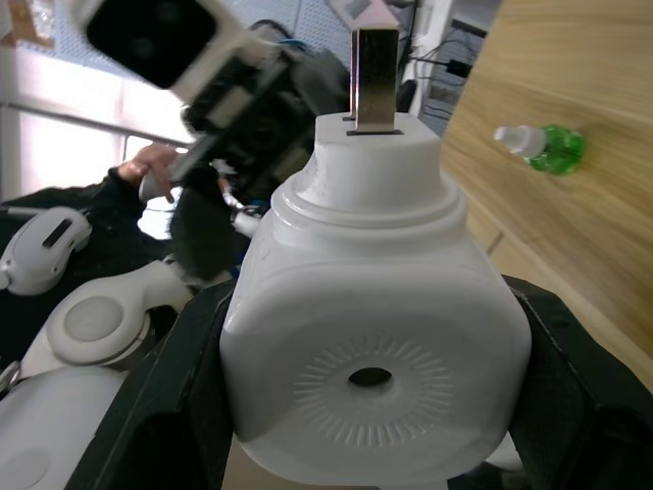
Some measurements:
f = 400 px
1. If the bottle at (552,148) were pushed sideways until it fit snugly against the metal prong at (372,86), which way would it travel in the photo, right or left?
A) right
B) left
B
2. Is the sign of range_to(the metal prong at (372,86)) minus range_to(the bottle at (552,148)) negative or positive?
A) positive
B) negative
B
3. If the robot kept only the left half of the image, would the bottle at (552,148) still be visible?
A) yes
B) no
B
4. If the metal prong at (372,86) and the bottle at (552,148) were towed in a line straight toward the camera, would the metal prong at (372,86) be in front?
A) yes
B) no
A
